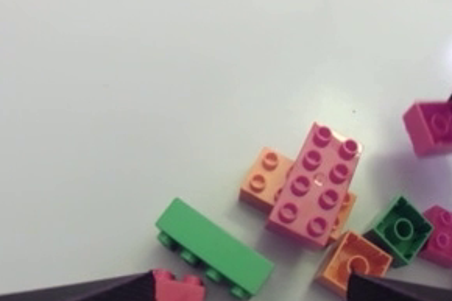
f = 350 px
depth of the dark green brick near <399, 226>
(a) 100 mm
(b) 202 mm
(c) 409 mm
(b)
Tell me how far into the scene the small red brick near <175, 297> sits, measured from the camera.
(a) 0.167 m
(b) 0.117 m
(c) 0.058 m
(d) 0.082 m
(a)
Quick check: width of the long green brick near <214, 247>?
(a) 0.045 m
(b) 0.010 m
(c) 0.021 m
(c)
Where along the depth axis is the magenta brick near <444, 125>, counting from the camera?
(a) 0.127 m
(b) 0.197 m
(b)
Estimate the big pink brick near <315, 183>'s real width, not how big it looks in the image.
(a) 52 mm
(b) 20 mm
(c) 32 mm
(c)
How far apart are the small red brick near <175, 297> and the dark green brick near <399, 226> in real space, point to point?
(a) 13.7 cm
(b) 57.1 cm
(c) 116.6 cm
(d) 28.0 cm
(a)
